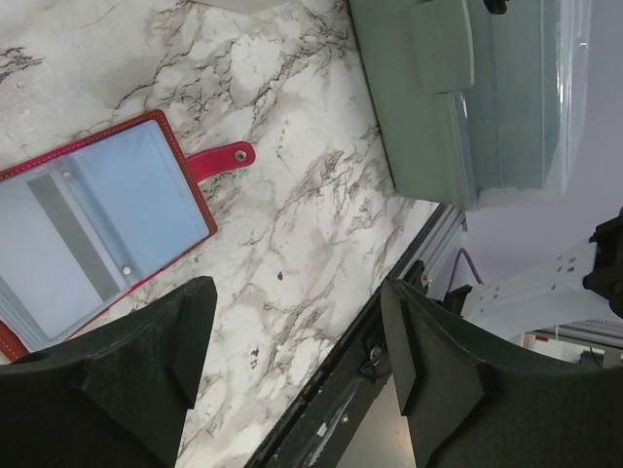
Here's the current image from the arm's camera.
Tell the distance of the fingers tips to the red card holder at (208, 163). Approx. 18.9 cm.
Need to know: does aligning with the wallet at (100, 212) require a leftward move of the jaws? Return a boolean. True
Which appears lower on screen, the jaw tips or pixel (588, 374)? Pixel (588, 374).
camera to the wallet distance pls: Approx. 24.3 cm.
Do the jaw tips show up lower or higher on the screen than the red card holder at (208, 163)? Lower.
